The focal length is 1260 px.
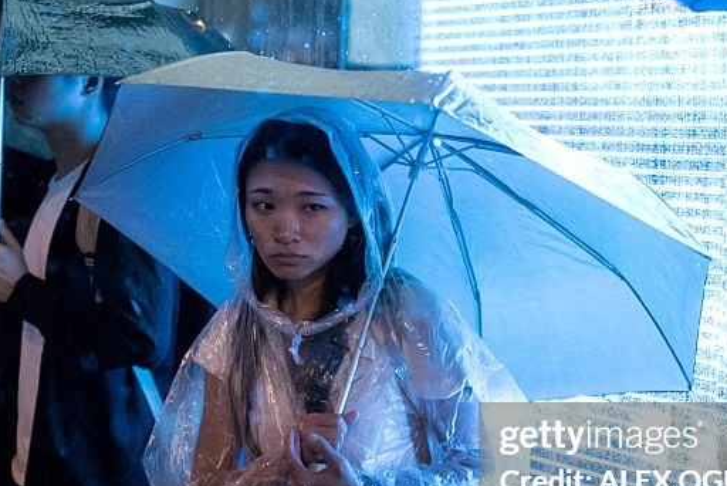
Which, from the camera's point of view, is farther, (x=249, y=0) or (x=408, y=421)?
(x=249, y=0)

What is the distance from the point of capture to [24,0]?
2.83 meters

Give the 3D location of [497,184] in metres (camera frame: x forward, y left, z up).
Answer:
(2.27, -0.24, 0.10)

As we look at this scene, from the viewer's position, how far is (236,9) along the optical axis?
4.11 m

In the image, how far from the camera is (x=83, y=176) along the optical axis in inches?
106

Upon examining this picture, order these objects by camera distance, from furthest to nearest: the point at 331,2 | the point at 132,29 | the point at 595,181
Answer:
the point at 331,2
the point at 132,29
the point at 595,181

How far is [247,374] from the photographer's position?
2.27m

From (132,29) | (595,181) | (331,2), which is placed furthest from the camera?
(331,2)

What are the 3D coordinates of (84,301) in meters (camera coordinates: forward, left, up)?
(2.81, 0.63, -0.13)

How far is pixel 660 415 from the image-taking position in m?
2.46

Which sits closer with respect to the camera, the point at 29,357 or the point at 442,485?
the point at 442,485

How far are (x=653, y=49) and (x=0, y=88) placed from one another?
60.1 inches

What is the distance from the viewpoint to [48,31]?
277cm

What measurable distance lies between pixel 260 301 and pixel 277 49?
5.90 feet

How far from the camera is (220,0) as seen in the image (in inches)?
165

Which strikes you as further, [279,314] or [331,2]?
[331,2]

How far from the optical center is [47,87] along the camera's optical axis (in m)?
3.01

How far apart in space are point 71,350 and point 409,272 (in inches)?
37.3

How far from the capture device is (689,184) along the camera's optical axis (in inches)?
100.0

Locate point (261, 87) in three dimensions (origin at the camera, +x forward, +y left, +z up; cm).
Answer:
(205, 16, 25)

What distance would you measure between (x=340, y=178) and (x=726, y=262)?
80 cm

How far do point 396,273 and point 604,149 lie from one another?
0.65 metres

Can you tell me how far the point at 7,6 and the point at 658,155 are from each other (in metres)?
1.44
